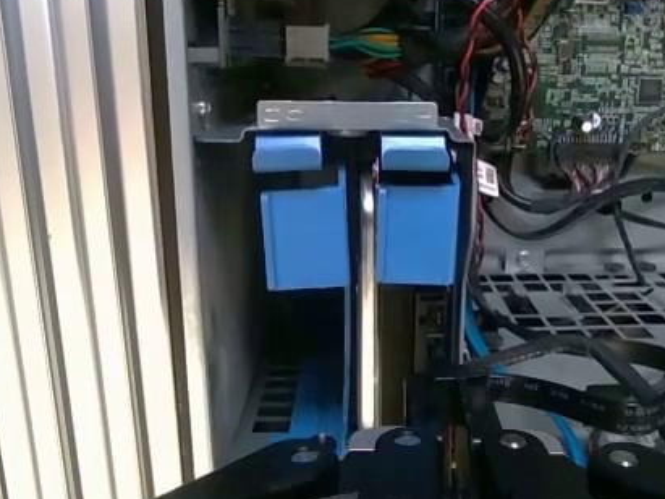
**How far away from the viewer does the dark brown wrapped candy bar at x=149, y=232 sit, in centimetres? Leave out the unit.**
Dark brown wrapped candy bar not found.

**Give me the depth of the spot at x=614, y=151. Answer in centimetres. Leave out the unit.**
28.9

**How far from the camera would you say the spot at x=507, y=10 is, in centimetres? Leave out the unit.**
21.5

